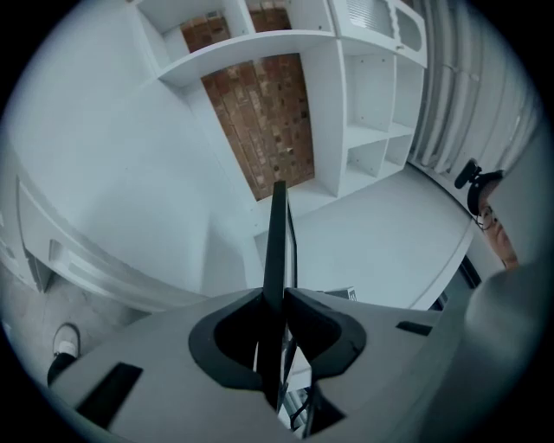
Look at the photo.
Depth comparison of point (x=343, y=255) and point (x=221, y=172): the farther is point (x=343, y=255).
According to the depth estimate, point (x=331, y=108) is 39.3 cm from the camera.
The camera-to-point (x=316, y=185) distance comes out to 79.3 cm.
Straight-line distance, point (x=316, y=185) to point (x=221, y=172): 55.7 cm.
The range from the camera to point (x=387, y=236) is 80.7 cm.
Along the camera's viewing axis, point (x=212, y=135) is 47.2 cm out.
